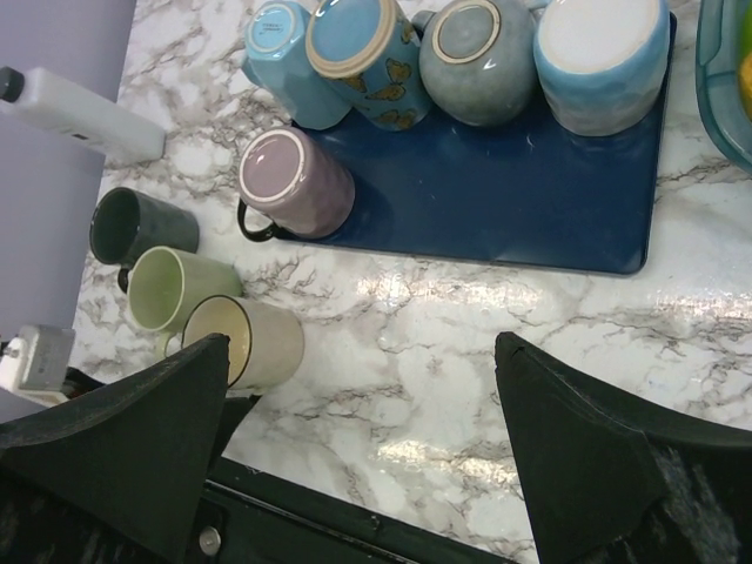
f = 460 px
An arm moving in from the image's right side grabs the first object it reaches horizontally. Which is it, the green mug seen at (170, 279) or the lilac mug seen at (294, 182)?
=> The lilac mug.
If this photo were flipped top to bottom, would the green mug seen at (170, 279) appear to the left or right of the lilac mug seen at (294, 182)?
=> Left.
If the gripper was sweeping leftward in the camera view to line up with the blue mug seen at (275, 65) and stopped now, which describes its error, overshot or stopped short?
=> Stopped short.
